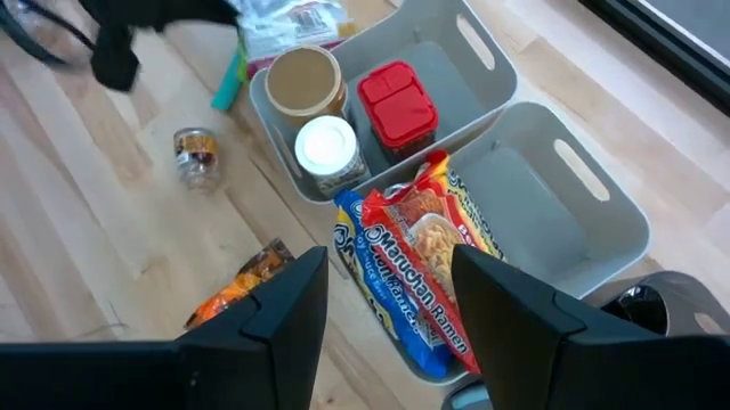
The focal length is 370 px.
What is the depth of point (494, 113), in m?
0.279
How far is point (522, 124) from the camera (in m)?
0.307
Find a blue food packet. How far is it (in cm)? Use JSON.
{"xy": [406, 325], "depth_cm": 21.9}
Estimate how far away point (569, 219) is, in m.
0.326
